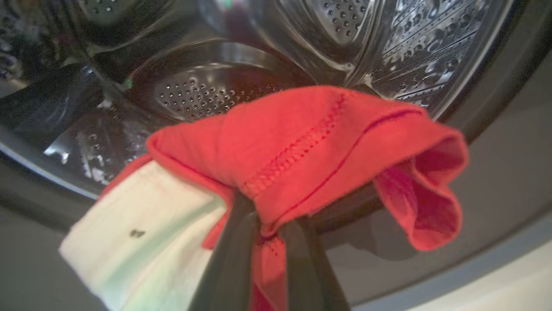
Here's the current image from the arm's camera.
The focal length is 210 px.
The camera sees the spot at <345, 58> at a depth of 37.4 cm.
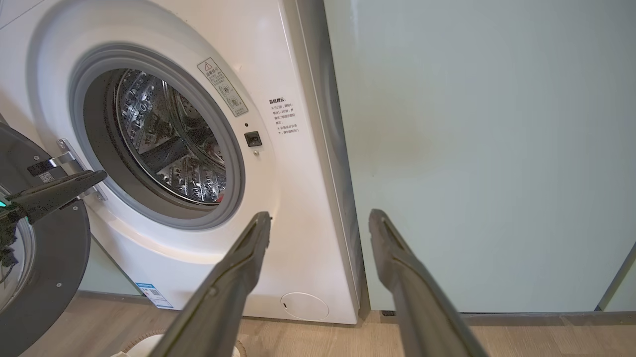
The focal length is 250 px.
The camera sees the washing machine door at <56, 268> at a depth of 43.6 cm.
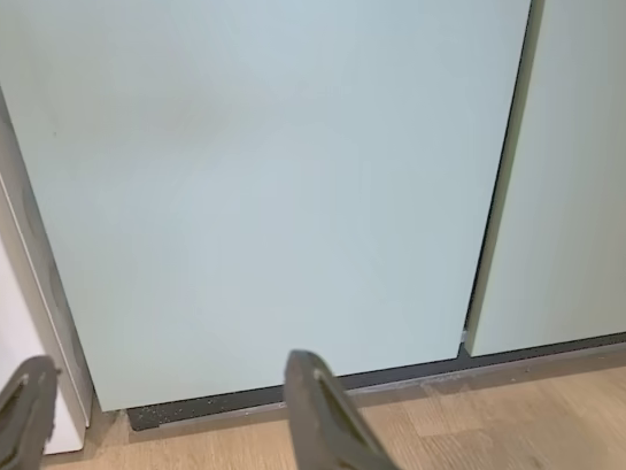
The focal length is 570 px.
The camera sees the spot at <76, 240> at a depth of 47.2 cm.
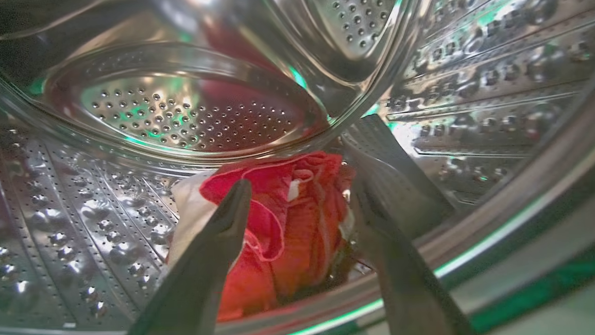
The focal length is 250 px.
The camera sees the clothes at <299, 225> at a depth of 24.7 cm.
